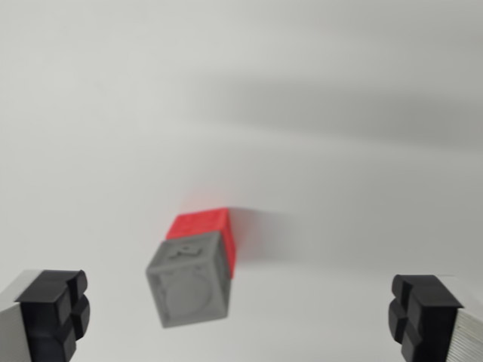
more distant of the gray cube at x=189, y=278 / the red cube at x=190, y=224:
The red cube.
